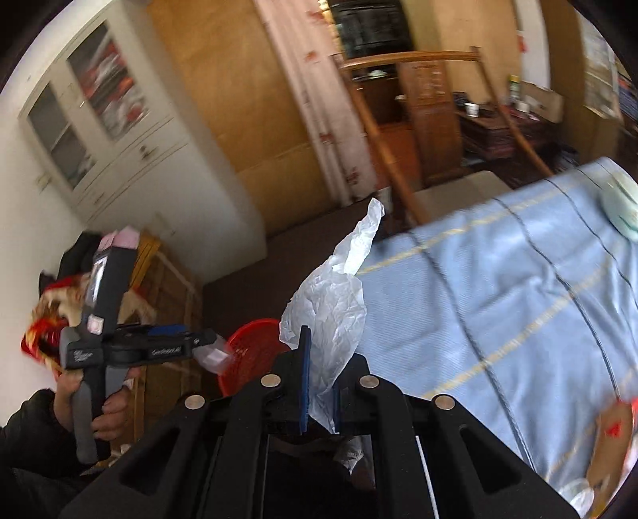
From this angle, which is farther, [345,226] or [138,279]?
[345,226]

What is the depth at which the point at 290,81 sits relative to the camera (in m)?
1.067

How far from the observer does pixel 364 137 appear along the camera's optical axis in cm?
146.6

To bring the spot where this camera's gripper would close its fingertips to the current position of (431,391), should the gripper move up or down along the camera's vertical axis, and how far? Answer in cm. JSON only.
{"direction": "down", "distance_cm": 7.6}

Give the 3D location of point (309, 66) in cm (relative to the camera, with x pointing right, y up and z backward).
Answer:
(-6.1, 114.7, -102.0)

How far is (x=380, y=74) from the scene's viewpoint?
232.6cm

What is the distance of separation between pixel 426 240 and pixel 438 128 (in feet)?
1.970

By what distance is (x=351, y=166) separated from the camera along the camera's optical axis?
1.576 metres

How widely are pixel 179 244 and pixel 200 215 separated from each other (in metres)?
0.243

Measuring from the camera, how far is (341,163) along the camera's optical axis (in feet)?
5.073

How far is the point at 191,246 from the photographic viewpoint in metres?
1.297

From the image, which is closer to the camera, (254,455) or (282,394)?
(254,455)

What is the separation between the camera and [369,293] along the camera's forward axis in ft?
0.869

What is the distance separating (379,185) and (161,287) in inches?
65.84

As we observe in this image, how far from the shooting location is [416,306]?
0.804ft

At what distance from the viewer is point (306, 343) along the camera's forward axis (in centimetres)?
10.1

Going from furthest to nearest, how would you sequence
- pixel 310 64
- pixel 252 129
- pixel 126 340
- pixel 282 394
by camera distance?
pixel 252 129
pixel 310 64
pixel 126 340
pixel 282 394

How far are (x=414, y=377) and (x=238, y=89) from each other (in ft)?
4.994

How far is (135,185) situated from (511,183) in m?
1.646

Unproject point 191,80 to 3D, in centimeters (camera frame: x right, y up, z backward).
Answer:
(-71.7, 106.4, -90.9)

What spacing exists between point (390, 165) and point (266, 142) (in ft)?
3.631

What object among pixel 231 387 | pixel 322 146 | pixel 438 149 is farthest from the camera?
pixel 322 146

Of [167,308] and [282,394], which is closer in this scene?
[282,394]

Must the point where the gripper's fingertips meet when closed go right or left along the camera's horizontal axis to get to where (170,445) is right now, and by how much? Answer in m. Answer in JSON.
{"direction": "left", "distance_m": 0.043}

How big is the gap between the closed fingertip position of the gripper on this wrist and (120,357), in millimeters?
165

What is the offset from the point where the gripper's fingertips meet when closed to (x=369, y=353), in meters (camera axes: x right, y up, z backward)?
(0.046, -0.042, -0.095)

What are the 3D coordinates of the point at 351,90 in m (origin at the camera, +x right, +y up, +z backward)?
(0.080, 0.478, -0.514)
